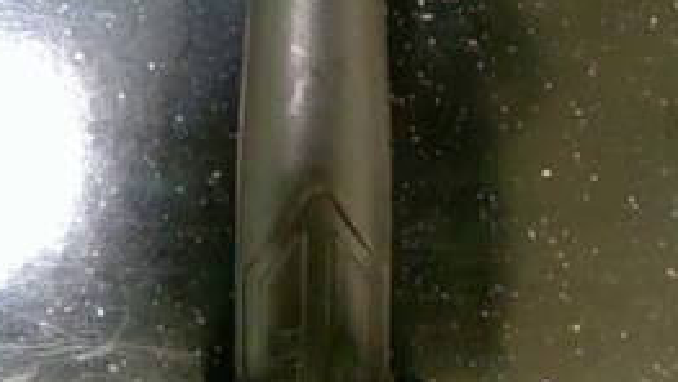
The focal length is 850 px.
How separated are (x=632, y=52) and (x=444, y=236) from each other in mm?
29

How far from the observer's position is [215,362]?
101mm

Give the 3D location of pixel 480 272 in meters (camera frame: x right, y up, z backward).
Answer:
(0.016, -0.009, -0.100)

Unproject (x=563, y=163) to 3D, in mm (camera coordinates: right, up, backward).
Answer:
(25, 3, -97)

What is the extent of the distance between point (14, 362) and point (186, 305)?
2.2 centimetres

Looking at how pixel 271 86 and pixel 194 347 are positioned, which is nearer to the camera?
pixel 271 86

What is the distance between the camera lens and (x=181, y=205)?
0.313 feet

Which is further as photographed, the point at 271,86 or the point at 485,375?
the point at 485,375

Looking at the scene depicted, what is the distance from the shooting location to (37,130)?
0.301 feet

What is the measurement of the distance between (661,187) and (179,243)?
5.6 centimetres

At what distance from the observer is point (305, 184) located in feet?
0.27

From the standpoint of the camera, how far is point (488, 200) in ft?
0.32

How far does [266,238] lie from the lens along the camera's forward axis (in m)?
0.08

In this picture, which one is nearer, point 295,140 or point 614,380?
point 295,140

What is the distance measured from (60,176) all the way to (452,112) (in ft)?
0.14

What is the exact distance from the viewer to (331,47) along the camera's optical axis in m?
0.08

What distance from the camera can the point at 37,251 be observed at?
0.314 ft

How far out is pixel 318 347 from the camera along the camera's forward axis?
0.09 meters

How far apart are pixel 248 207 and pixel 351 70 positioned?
1.7 cm

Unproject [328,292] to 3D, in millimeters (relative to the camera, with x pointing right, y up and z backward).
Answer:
(-1, -10, -84)
